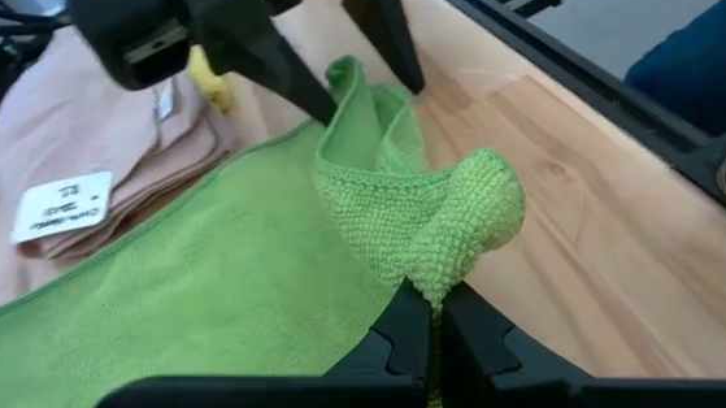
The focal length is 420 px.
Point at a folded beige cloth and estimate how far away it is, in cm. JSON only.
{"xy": [118, 151], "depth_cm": 23.9}
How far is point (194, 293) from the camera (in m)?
0.186
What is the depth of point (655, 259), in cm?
14.0
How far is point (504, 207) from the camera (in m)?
0.103
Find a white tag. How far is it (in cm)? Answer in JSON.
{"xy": [64, 205], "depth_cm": 22.3}
